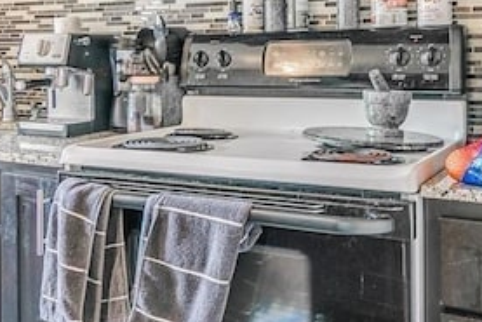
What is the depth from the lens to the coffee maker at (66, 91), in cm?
210.5
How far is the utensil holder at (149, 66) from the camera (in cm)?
209.4
